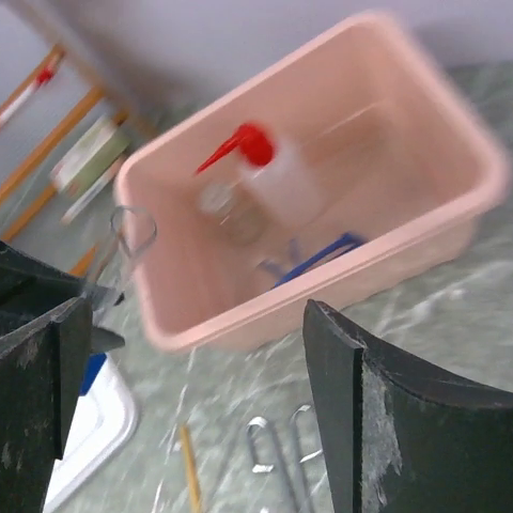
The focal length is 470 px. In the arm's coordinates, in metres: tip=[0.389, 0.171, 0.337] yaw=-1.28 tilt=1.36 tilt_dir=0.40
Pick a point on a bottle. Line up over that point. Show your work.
Bottle: pixel (277, 179)
Going straight down, the gripper lands at: (377, 422)
Offset right in the picture ~ -0.040 m
Offset up in the picture ~ 0.205 m
Picture right, in the arm's axes = (cos(yaw), sin(yaw)) = (cos(-1.28), sin(-1.28)) = (0.287, -0.958)
Picture up, in the arm's axes = (-sin(yaw), cos(yaw)) = (0.958, 0.287)
Move = offset right * picture right + offset up * picture up = -0.040 * (0.287, -0.958) + 0.205 * (0.958, 0.287) = (0.185, 0.097) m
New position = tip + move = (0.389, 0.171) + (0.185, 0.097) = (0.574, 0.268) m
Distance to move = sqrt(0.185**2 + 0.097**2) = 0.209 m
Lined up before the move (within 0.02 m)? 0.209 >= 0.02, so no
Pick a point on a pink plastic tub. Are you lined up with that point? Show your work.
Pink plastic tub: pixel (405, 155)
Going straight down, the gripper lands at: (377, 422)
Offset right in the picture ~ 0.071 m
Offset up in the picture ~ 0.250 m
Picture right, in the arm's axes = (cos(yaw), sin(yaw)) = (cos(-1.28), sin(-1.28)) = (0.287, -0.958)
Picture up, in the arm's axes = (-sin(yaw), cos(yaw)) = (0.958, 0.287)
Move = offset right * picture right + offset up * picture up = 0.071 * (0.287, -0.958) + 0.250 * (0.958, 0.287) = (0.260, 0.004) m
New position = tip + move = (0.389, 0.171) + (0.260, 0.004) = (0.649, 0.175) m
Distance to move = sqrt(0.260**2 + 0.004**2) = 0.260 m
Lined up (within 0.02 m)? 0.260 >= 0.02, so no
